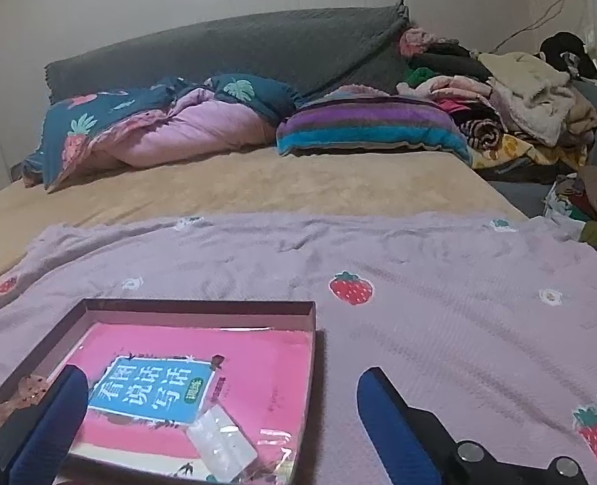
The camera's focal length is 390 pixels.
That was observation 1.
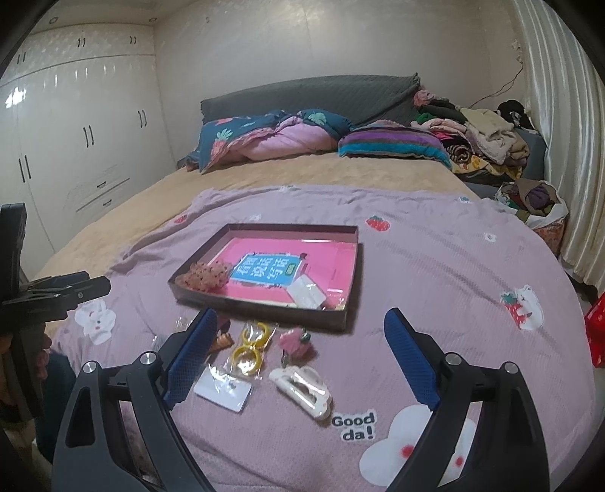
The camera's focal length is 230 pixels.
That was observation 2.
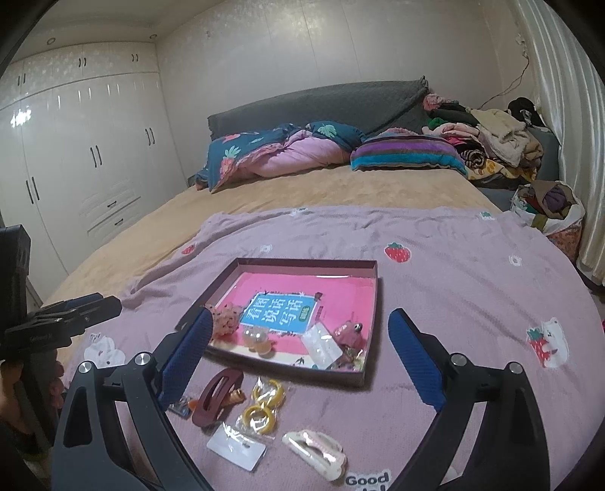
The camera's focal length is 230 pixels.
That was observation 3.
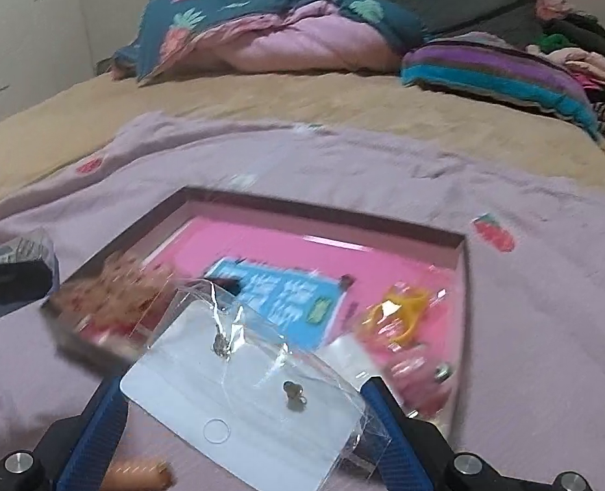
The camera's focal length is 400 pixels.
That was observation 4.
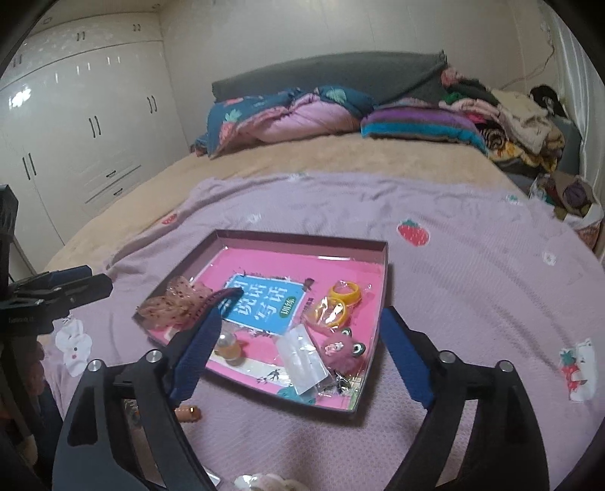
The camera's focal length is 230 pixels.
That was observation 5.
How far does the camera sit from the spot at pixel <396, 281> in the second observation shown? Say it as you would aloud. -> Thirty-five centimetres.
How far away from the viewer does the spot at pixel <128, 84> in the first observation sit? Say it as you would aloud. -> One hundred ninety-four centimetres.
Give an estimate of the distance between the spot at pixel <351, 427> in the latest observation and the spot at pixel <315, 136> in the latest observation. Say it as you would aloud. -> One hundred twenty-seven centimetres.
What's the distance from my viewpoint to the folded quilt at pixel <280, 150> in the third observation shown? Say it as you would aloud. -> One hundred thirty-one centimetres.
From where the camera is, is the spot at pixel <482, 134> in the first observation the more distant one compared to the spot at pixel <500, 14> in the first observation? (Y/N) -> N.
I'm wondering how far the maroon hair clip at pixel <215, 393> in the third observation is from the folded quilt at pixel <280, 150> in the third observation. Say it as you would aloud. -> One hundred thirty-two centimetres.
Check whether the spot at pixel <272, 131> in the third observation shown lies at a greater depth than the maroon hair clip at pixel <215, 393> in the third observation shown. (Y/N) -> Y.
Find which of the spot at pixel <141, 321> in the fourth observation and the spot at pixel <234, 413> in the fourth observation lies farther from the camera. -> The spot at pixel <141, 321> in the fourth observation.
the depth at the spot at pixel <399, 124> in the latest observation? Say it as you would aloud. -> Eighty-nine centimetres.
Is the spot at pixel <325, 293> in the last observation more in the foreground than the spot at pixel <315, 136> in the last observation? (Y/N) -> Y.
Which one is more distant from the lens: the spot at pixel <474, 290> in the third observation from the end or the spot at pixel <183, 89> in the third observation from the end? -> The spot at pixel <183, 89> in the third observation from the end.
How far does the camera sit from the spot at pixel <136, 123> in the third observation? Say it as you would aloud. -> One hundred eighty-eight centimetres.
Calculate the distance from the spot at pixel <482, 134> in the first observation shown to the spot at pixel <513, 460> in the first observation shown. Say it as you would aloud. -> One hundred forty-six centimetres.
